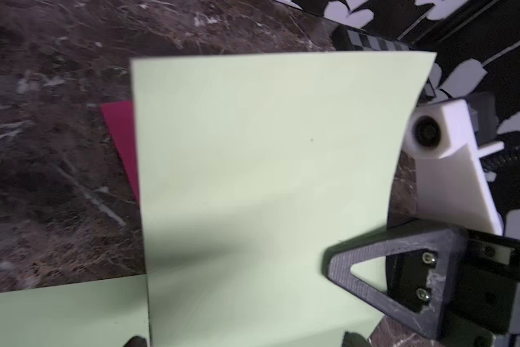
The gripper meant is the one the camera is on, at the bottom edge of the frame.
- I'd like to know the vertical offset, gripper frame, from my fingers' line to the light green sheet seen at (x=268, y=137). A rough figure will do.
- up by 2 inches
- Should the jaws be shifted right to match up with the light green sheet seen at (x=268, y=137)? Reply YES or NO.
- YES
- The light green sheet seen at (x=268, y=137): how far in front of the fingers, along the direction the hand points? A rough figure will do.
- 2 inches
